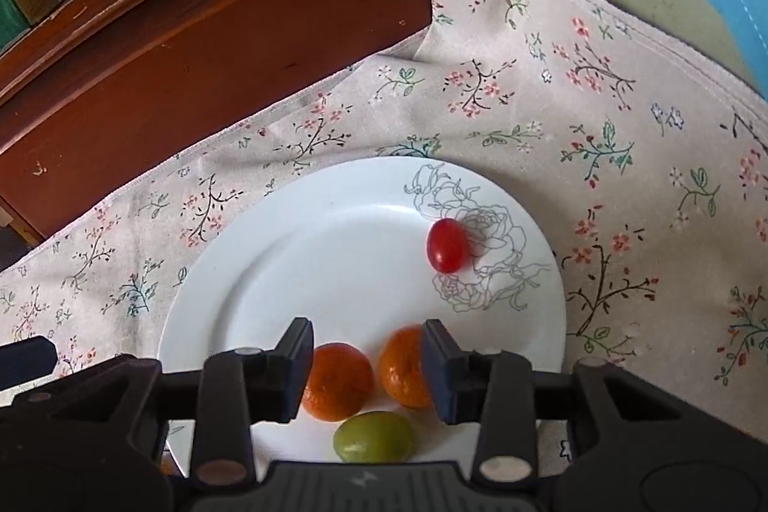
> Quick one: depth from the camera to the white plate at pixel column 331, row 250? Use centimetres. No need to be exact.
Around 26 centimetres.
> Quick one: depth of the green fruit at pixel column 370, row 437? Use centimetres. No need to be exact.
Around 17 centimetres.
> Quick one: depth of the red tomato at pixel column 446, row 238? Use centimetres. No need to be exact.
Around 22 centimetres.
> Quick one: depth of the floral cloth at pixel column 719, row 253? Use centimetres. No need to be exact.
Around 17 centimetres.
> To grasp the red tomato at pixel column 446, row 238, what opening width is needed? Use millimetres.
Around 20 millimetres.
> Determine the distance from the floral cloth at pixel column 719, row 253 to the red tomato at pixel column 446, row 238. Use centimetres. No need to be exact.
Around 13 centimetres.
